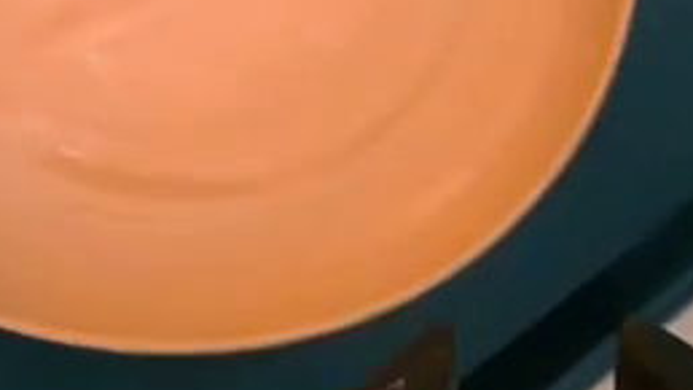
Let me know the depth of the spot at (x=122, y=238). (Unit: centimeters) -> 21.9 cm
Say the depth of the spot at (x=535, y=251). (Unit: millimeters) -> 271 mm
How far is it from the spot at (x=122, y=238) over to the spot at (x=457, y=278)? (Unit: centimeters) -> 10.0 cm
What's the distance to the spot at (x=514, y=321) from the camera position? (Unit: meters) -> 0.268 m
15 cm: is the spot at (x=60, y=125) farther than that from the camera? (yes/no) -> Yes
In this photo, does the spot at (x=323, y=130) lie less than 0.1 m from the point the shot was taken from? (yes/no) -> No
